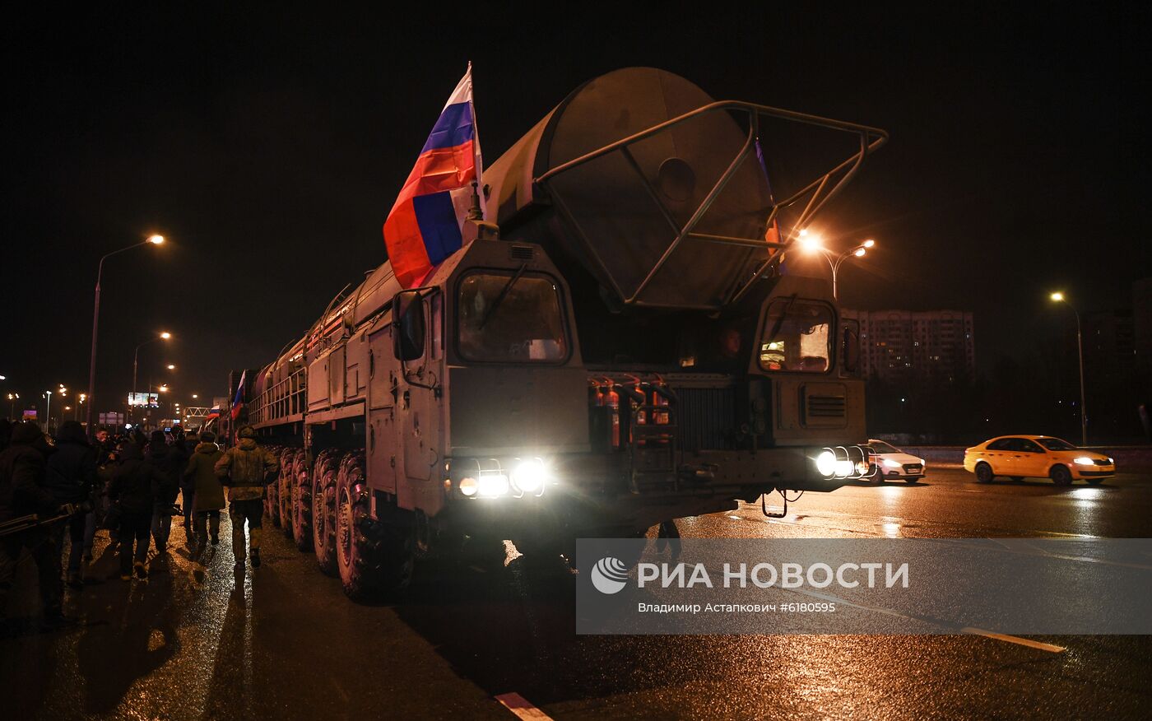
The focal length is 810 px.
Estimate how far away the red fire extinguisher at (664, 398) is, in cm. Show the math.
Endpoints: (660, 374), (661, 424)
Physical size ≈ 36.6 cm
Apparent size = √((661 - 660)² + (424 - 374)²) = 50 px
Depth = focal length × physical size / apparent size = 810 × 36.6 / 50 = 592.9 cm
